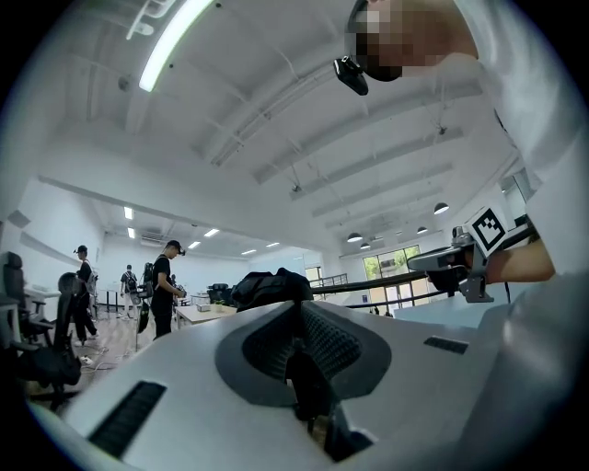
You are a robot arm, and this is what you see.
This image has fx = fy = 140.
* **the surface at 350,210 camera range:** 554 centimetres
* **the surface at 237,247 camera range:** 614 centimetres
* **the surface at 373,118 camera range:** 190 centimetres
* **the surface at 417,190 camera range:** 438 centimetres
